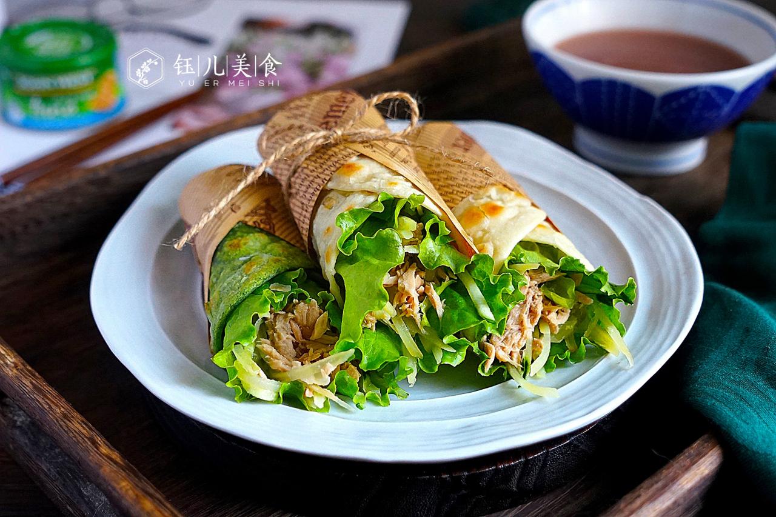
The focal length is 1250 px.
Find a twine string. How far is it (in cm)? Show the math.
Position in the image: (317, 143)
Edges: (173, 243), (418, 110)
Apparent span = √((418 - 173)² + (243 - 110)²) = 279 px
Real span ≈ 12.9 cm
Depth = focal length · real span / apparent span = 1250 · 12.9 / 279 = 57.8 cm
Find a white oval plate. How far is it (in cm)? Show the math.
Position in the image: (440, 401)
Edges: (100, 326), (696, 303)
Apparent span = √((696 - 100)² + (326 - 303)²) = 596 px
Real span ≈ 26.1 cm
Depth = focal length · real span / apparent span = 1250 · 26.1 / 596 = 54.7 cm
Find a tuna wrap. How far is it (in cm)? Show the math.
Position in the image: (530, 260)
Edges: (432, 123), (584, 358)
Apparent span = √((584 - 432)² + (358 - 123)²) = 280 px
Real span ≈ 12.0 cm
Depth = focal length · real span / apparent span = 1250 · 12.0 / 280 = 53.6 cm
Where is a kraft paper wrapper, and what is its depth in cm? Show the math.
Position in the image: (336, 156)
Edges: (266, 125), (476, 251)
Apparent span = √((476 - 266)² + (251 - 125)²) = 245 px
Real span ≈ 11.4 cm
Depth = focal length · real span / apparent span = 1250 · 11.4 / 245 = 58.2 cm
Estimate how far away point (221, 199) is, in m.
0.575
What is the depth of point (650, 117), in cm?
68.3
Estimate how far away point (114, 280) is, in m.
0.574
